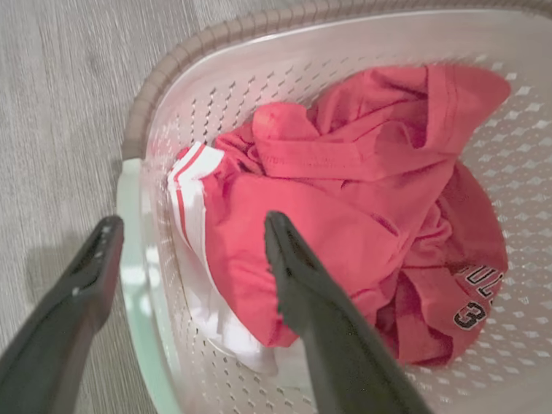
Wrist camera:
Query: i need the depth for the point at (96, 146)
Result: The camera is separated from the point at (96, 146) by 294 mm.
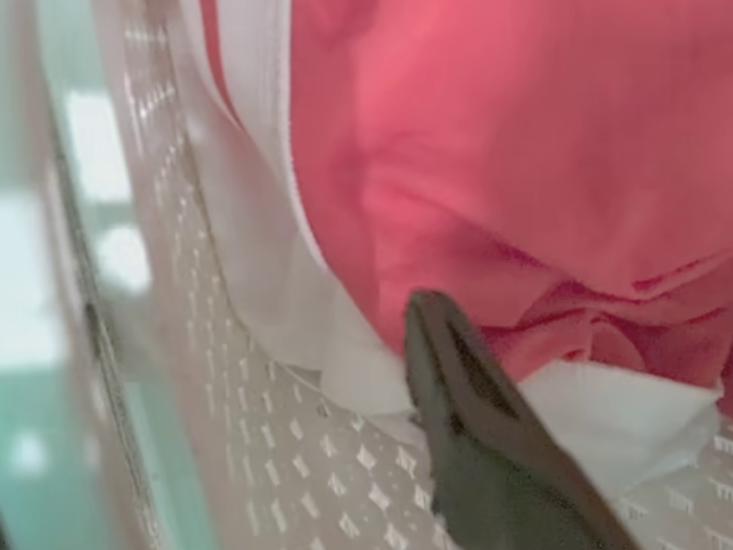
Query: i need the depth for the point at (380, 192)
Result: The camera is separated from the point at (380, 192) by 164 mm.
